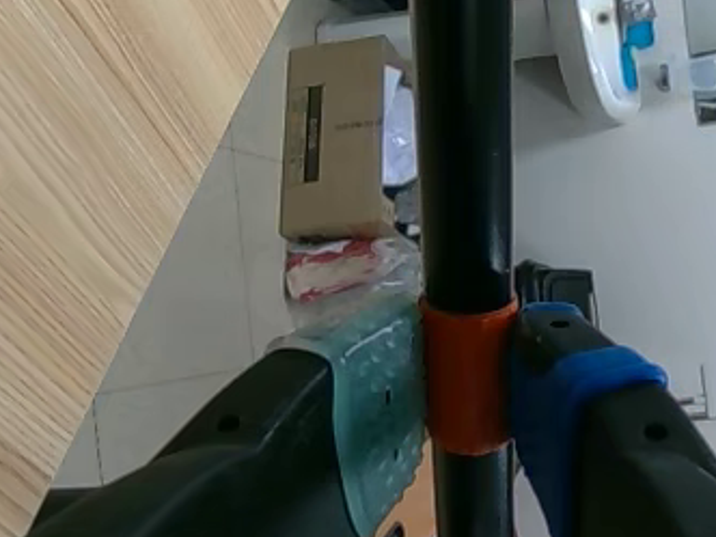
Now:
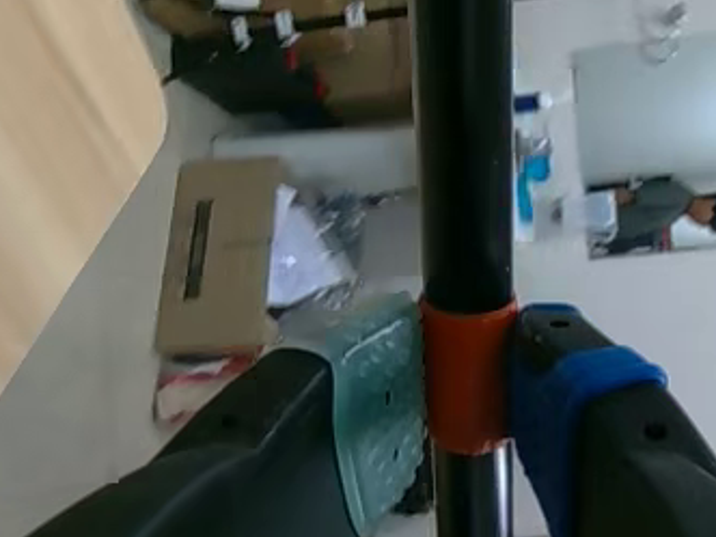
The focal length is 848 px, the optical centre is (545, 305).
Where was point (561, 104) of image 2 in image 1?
out of view
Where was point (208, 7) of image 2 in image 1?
out of view
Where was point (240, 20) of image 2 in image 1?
out of view
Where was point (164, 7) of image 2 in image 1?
out of view
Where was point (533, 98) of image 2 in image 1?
out of view
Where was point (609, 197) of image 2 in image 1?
out of view
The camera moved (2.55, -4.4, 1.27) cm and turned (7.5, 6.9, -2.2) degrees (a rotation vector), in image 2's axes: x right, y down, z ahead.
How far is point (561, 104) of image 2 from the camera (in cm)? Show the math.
In image 1: out of view, so can't triangulate
Estimated depth ≈ 231.7 cm
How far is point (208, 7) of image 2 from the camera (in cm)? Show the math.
In image 1: out of view, so can't triangulate
Estimated depth ≈ 185.9 cm
